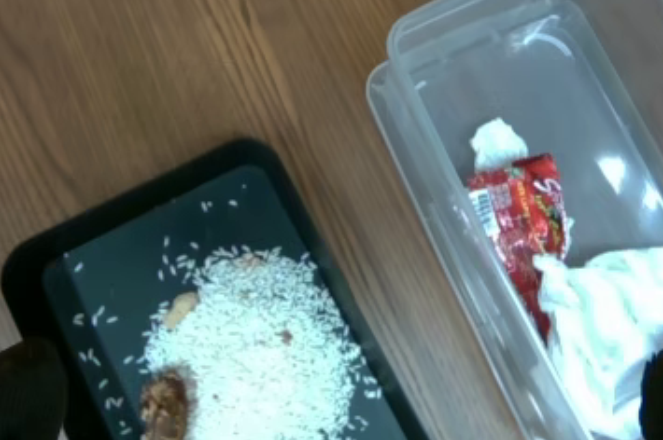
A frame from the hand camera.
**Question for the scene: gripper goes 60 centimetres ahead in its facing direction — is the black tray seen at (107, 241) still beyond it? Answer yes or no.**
No.

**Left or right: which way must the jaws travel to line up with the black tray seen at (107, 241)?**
Left.

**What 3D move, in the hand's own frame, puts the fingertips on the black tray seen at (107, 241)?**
16.9 centimetres to the left, 15.7 centimetres down, 27.0 centimetres forward.

